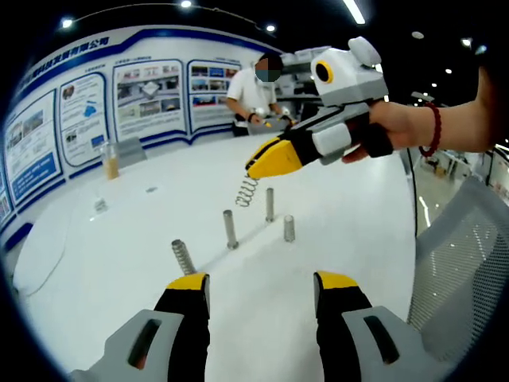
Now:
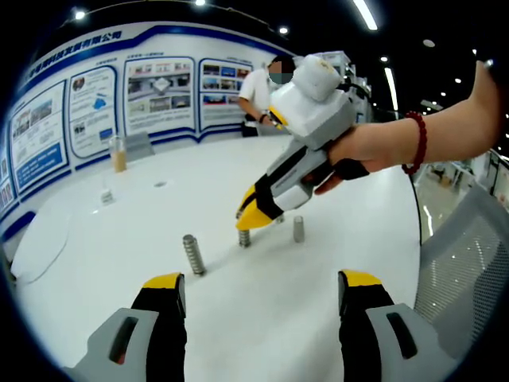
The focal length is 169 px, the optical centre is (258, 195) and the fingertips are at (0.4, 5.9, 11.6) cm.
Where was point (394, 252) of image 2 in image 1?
[388, 245]
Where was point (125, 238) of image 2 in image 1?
[120, 245]
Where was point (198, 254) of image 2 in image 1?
[188, 258]
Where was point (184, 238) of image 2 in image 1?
[172, 243]
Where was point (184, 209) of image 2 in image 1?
[175, 214]
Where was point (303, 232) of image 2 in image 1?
[293, 231]
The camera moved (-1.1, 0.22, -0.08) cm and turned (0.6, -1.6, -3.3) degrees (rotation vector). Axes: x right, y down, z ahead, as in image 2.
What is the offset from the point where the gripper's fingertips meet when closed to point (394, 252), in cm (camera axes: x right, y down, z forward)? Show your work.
Same point in image 1: (388, 245)
Lens distortion: too large to triangulate
Depth: about 19.2 cm
Right of the camera: about 21.5 cm
Down from the camera: about 9.1 cm
From the fingertips = (right, down, depth) - fingertips = (21.5, 9.1, 19.2) - (0.4, 5.9, 11.6) = (21.1, 3.2, 7.6) cm
Between the fingers? no
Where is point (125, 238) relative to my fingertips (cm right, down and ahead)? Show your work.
Same point in image 1: (120, 245)
Lens distortion: too large to triangulate
Depth: about 22.3 cm
Right of the camera: about -23.5 cm
Down from the camera: about 7.6 cm
From the fingertips = (right, down, depth) - fingertips = (-23.5, 7.6, 22.3) - (0.4, 5.9, 11.6) = (-23.9, 1.7, 10.7) cm
Between the fingers? no
